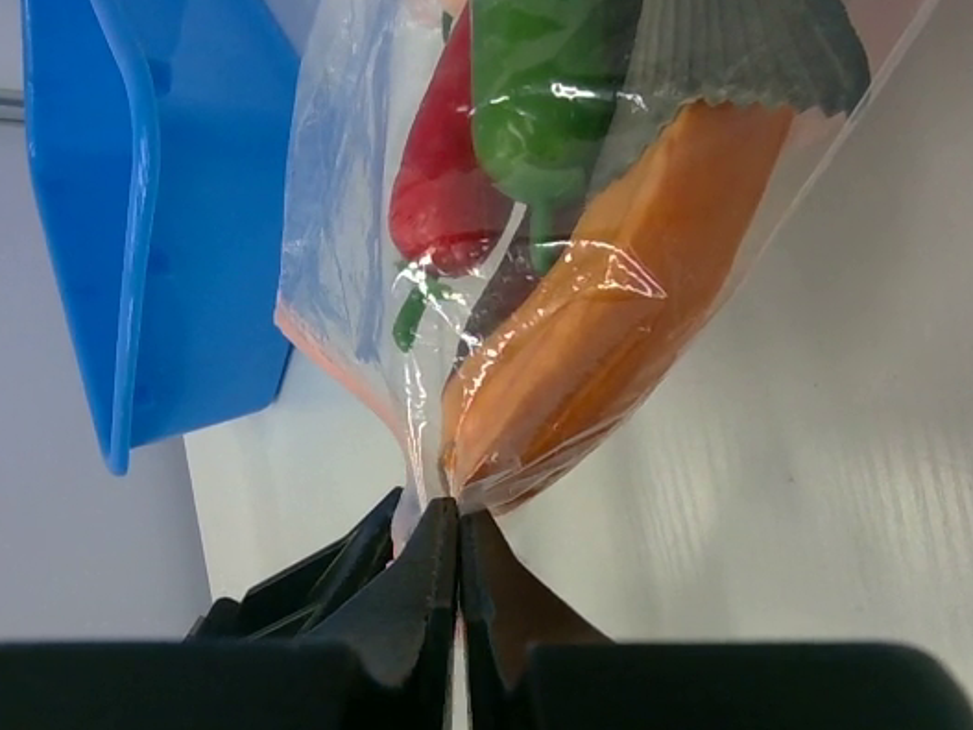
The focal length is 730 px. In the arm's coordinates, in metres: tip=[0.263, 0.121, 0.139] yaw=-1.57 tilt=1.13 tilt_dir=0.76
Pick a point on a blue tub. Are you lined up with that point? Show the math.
Blue tub: at (157, 65)
Where the gripper would land if lowered straight down: (800, 442)
Gap right in the image ~ -0.263 m
Gap up in the image ~ 0.157 m
Image right, in the arm's axes = (cos(yaw), sin(yaw)) = (cos(-1.57), sin(-1.57)) = (0.001, -1.000)
Image up, in the arm's axes = (-sin(yaw), cos(yaw)) = (1.000, 0.001)
Move = gap right * image right + gap up * image up = -0.263 * (0.001, -1.000) + 0.157 * (1.000, 0.001) = (0.157, 0.263) m
Target = tip + move = (0.263, 0.121) + (0.157, 0.263) = (0.420, 0.384) m
Length of the move = sqrt(0.157**2 + 0.263**2) = 0.306 m
Lined up (within 0.02 m)? 0.306 >= 0.02, so no
